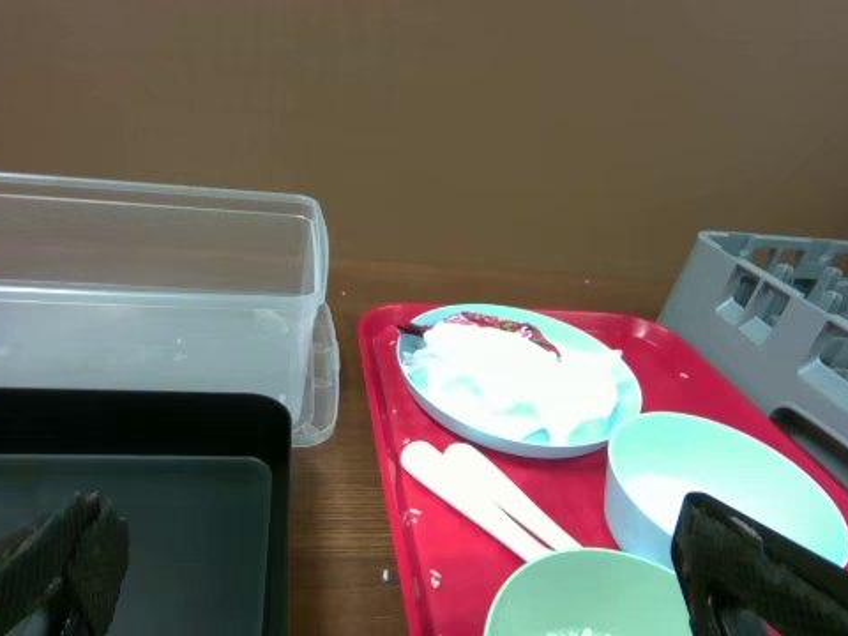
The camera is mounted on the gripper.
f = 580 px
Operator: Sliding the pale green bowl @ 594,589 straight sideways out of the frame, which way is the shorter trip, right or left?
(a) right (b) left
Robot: a
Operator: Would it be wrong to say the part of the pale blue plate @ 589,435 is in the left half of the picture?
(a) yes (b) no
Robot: a
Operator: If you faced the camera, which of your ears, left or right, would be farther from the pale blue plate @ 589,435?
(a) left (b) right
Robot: b
